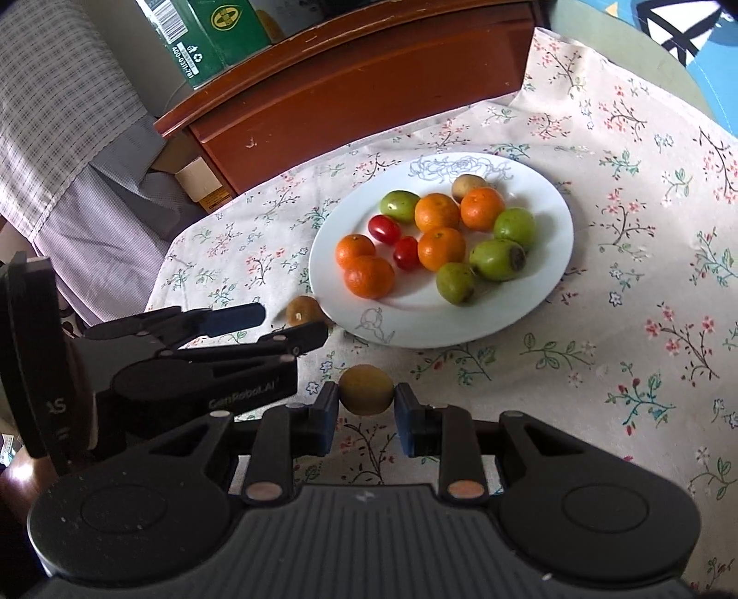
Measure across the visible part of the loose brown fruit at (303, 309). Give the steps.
Actual size ~ 2.6 cm
Opposite edges: (285, 311), (321, 309)
Apparent size = sqrt((321 - 285)**2 + (311 - 309)**2) = 36 px
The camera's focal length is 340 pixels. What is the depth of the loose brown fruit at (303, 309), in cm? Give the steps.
Distance = focal length * actual size / apparent size = 340 * 2.6 / 36 = 24.6 cm
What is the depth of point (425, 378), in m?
0.20
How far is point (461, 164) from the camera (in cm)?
28.2
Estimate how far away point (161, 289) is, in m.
0.39
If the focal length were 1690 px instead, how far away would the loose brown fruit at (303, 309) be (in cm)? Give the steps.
Distance = focal length * actual size / apparent size = 1690 * 2.6 / 36 = 122.1 cm
